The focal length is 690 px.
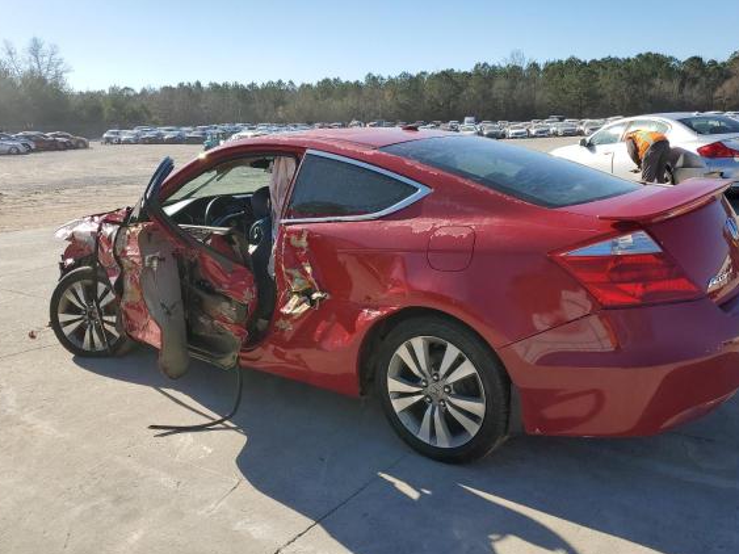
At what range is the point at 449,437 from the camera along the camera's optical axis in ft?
10.7

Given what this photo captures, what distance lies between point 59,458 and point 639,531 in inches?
110

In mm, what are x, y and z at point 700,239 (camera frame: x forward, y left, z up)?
(2944, -1416, 160)

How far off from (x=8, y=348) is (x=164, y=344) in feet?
6.90

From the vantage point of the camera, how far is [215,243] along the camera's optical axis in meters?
4.15

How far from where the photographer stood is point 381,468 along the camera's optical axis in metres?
3.32

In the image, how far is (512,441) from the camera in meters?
3.51

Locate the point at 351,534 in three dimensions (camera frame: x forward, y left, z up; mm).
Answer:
(2822, 75, -1058)

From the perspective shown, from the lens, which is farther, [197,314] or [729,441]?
[197,314]

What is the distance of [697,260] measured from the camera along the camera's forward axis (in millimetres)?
2865

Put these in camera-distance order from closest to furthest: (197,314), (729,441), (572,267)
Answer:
1. (572,267)
2. (729,441)
3. (197,314)

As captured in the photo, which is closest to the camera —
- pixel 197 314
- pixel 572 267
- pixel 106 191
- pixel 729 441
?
pixel 572 267

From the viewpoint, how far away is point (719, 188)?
10.9 feet

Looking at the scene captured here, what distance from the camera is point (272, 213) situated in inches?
157

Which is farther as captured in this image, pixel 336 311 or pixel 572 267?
pixel 336 311

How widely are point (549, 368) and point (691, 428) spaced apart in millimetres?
1228

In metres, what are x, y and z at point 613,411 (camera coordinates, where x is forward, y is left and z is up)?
(2.79, -0.99, -0.55)

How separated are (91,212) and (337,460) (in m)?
14.1

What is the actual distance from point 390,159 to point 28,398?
2774 millimetres

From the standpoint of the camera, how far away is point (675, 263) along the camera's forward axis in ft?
9.10

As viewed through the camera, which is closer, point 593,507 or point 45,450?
point 593,507

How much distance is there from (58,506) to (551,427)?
2.23 metres

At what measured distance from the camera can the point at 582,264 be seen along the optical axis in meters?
2.76
